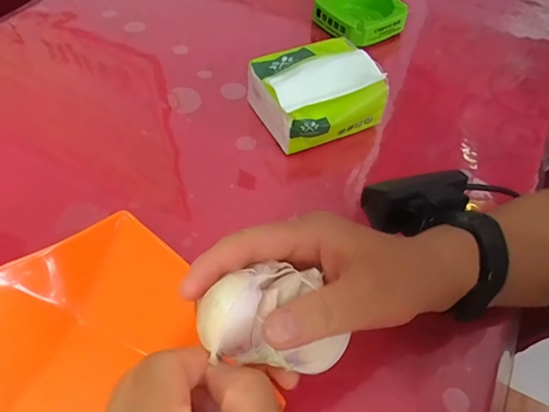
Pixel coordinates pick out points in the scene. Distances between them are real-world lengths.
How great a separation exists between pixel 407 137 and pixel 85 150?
31.1 cm

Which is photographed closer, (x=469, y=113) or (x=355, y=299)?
(x=355, y=299)

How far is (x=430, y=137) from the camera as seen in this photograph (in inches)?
16.30

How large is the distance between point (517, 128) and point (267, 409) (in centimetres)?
39.2

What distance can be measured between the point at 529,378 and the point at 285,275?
1132 mm

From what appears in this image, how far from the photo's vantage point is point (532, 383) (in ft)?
3.367

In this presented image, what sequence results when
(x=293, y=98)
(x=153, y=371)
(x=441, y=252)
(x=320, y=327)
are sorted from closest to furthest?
(x=153, y=371), (x=320, y=327), (x=441, y=252), (x=293, y=98)

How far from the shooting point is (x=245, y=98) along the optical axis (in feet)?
1.354

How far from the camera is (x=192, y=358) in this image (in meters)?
0.161

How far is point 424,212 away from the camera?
0.257 m

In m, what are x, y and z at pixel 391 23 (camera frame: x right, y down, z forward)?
(0.139, -0.216, 0.486)

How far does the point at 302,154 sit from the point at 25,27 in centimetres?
35.9

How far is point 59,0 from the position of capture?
1.684 ft

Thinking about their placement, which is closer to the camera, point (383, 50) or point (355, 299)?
point (355, 299)

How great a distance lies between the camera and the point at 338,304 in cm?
17.3

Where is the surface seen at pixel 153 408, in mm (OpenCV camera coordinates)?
(-39, 65, 131)

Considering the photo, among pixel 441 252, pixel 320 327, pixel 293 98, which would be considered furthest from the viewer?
pixel 293 98

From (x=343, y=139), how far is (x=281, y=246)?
221 millimetres

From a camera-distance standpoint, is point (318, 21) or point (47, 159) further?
point (318, 21)

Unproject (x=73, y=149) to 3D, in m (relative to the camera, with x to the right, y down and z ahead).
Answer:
(-0.180, -0.050, 0.367)

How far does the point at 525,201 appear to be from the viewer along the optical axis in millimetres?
283

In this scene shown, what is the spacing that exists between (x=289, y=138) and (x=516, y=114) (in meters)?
0.252

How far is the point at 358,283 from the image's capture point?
0.591 feet
